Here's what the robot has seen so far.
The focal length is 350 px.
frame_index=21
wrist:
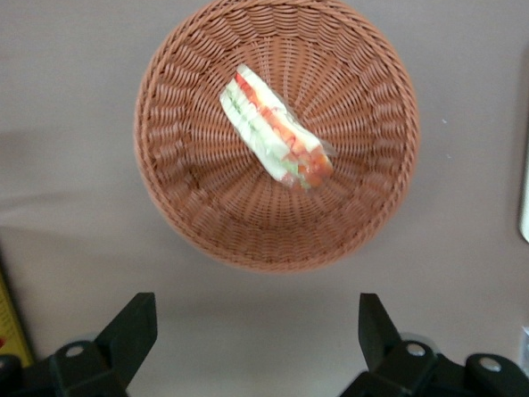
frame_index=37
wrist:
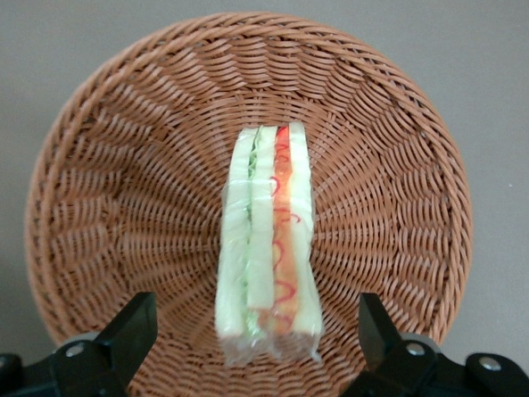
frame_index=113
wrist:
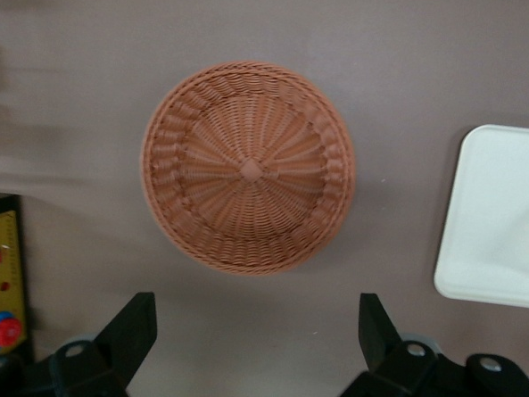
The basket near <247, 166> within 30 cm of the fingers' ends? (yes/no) no
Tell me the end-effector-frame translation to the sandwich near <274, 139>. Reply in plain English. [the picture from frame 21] 0.3 cm right, 7.0 cm up and 14.5 cm forward in the hand's frame.
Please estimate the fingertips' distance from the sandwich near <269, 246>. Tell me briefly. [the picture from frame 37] Close to 2.5 cm.
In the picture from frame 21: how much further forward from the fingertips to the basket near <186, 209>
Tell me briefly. 23.0 cm in the pointing direction.
